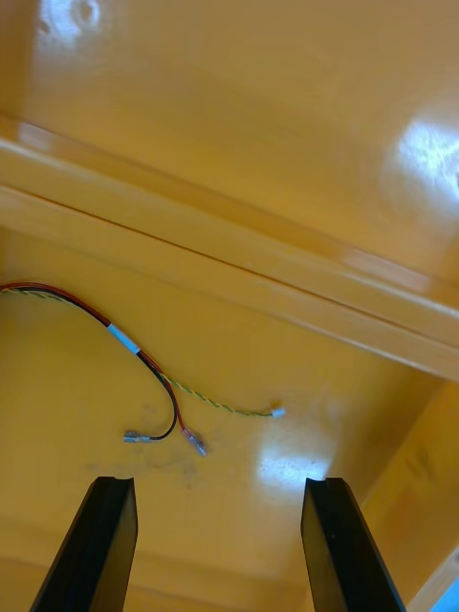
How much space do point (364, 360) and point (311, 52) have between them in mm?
171

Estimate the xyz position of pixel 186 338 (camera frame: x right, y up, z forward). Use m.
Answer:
(-0.020, -0.019, 0.225)

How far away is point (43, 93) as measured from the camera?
0.179 m

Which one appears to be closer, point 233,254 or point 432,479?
point 233,254

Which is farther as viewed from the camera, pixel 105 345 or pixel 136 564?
pixel 136 564

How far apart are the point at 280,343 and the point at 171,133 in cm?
13.1

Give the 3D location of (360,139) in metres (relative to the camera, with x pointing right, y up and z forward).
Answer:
(0.070, 0.084, 0.190)

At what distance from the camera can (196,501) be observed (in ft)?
0.879

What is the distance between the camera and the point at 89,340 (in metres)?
0.223

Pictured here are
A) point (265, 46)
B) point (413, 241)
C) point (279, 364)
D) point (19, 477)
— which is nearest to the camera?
point (265, 46)

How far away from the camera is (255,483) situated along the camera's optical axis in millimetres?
264

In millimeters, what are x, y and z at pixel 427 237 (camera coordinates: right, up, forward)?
(115, 38, 209)

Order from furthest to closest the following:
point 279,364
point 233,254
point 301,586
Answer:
1. point 301,586
2. point 279,364
3. point 233,254

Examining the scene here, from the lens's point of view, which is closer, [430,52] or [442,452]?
[430,52]

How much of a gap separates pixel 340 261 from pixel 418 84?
0.105 metres

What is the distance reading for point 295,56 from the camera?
17.6cm

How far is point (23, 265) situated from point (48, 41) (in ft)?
0.360

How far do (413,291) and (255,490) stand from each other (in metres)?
0.186

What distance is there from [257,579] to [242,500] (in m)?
0.086

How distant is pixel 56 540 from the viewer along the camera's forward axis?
0.912ft

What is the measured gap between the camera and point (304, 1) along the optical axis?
16.9 centimetres

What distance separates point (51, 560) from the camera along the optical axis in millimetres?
286

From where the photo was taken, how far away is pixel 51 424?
0.794ft
